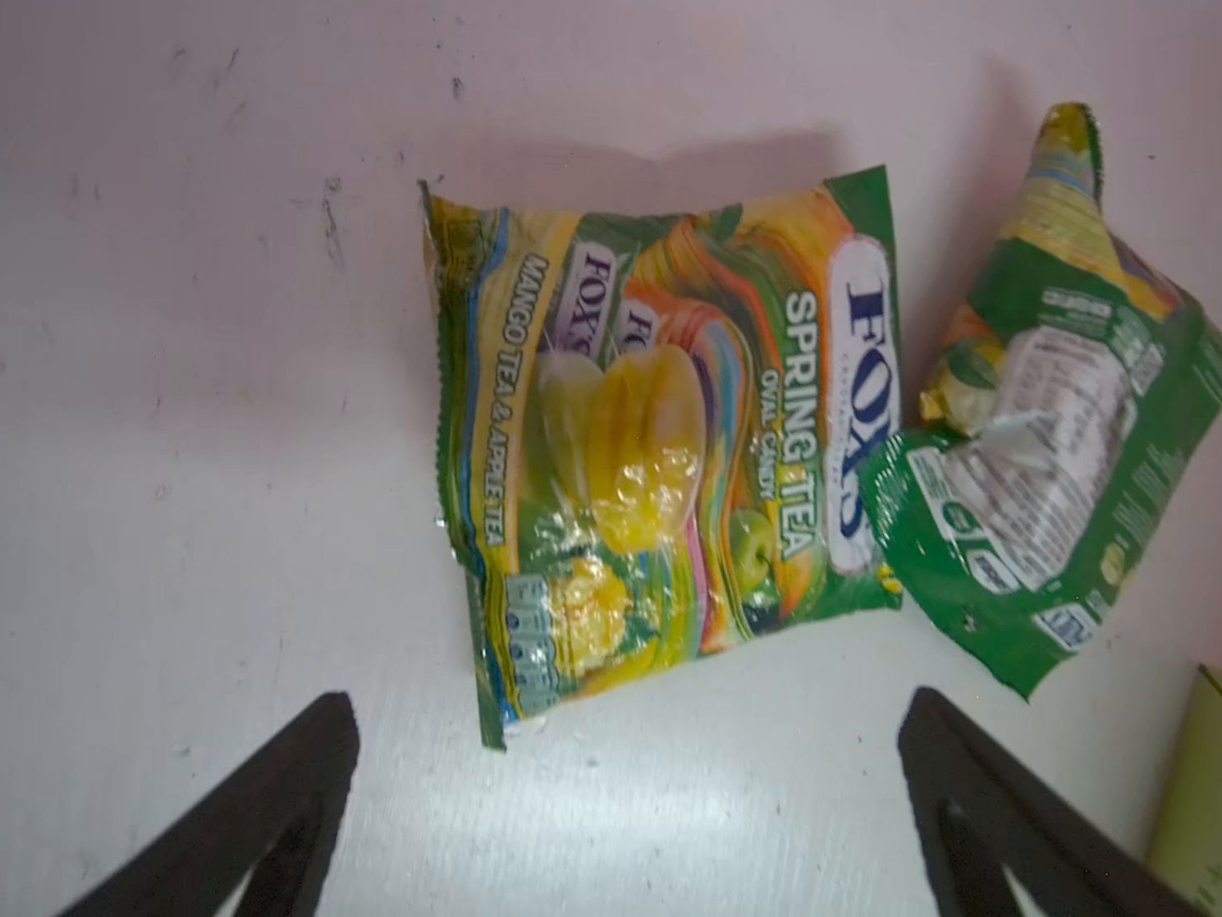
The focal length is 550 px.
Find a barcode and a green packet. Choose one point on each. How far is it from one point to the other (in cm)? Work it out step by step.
Barcode: pixel (1069, 624), depth ≈ 18.7 cm
Green packet: pixel (1075, 388), depth ≈ 15.9 cm
Offset in the image plane ≈ 7.6 cm
Depth offset = 18.7 − 15.9 = 2.8 cm
Distance = √(offset in the image plane² + depth offset²) = √(7.6² + 2.8²) = 8.1 cm
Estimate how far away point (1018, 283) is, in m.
0.17
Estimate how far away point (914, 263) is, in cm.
20.2
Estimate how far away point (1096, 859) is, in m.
0.06
